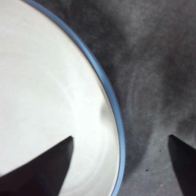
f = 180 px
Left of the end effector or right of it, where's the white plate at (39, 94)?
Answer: Left.
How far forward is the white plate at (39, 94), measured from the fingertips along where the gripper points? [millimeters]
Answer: 38 millimeters.
